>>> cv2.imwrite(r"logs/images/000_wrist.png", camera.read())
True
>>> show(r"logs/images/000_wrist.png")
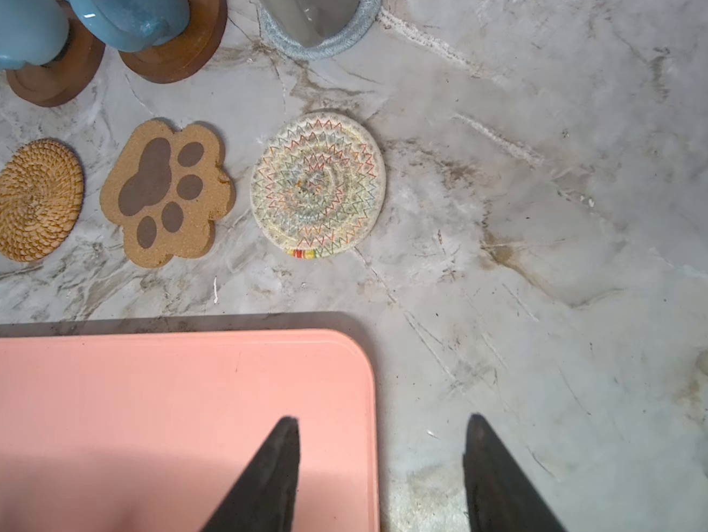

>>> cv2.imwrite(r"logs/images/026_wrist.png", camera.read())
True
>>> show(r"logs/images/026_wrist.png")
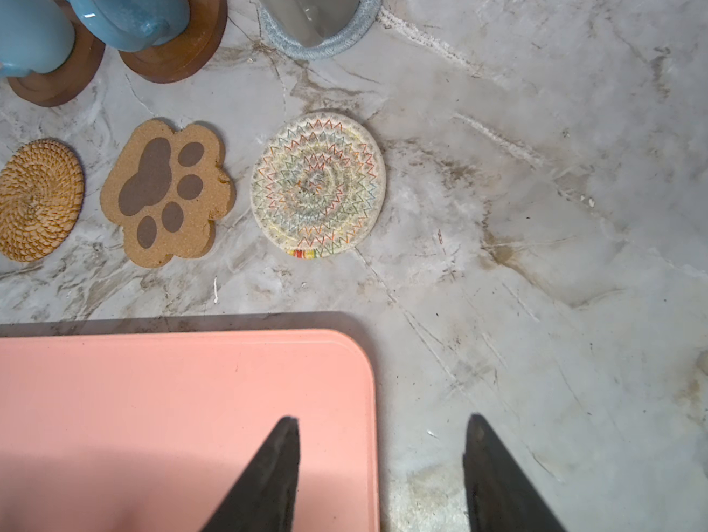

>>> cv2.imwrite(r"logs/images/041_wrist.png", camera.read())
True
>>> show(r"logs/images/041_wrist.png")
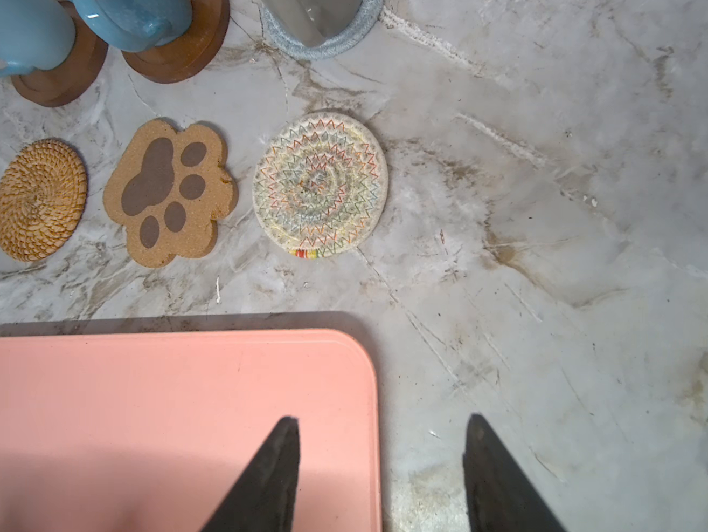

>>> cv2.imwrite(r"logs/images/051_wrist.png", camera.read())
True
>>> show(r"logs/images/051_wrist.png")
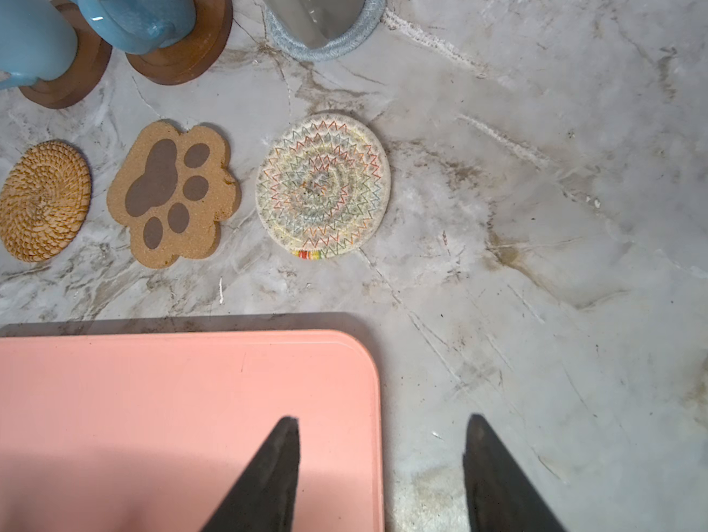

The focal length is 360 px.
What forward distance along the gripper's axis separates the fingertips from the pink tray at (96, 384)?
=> Roughly 0.15 m.
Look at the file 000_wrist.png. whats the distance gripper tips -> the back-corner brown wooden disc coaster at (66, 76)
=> The back-corner brown wooden disc coaster at (66, 76) is 0.43 m away.
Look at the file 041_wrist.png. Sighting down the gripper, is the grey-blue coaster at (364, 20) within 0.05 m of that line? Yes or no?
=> No.
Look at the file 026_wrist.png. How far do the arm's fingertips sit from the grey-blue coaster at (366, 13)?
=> 0.28 m away.
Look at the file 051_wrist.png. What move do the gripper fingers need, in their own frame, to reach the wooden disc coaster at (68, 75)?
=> 0.30 m to the left, 0.05 m up and 0.30 m forward to get there.
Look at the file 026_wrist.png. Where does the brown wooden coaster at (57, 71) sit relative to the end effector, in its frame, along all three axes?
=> Go 0.31 m to the left, 0.06 m up and 0.30 m forward.
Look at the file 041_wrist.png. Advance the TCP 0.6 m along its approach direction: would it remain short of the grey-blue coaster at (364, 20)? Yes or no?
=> No.
